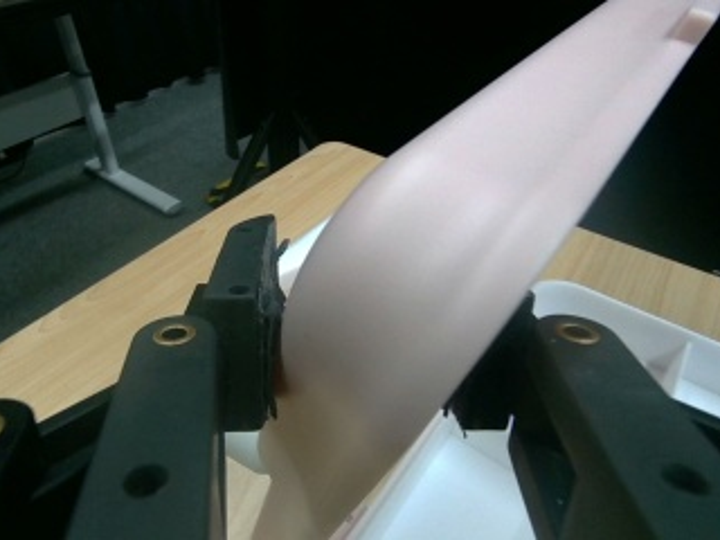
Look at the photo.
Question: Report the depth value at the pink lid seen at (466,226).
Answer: About 0.074 m from the camera.

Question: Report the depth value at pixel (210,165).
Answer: About 1.835 m from the camera.

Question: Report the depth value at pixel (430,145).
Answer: About 0.082 m from the camera.

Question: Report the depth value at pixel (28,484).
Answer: About 0.056 m from the camera.

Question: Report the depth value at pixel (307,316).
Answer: About 0.083 m from the camera.

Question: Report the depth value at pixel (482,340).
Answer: About 0.073 m from the camera.

